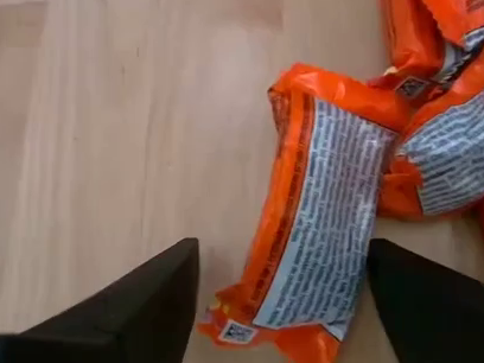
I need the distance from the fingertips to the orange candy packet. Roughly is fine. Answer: around 0.02 metres
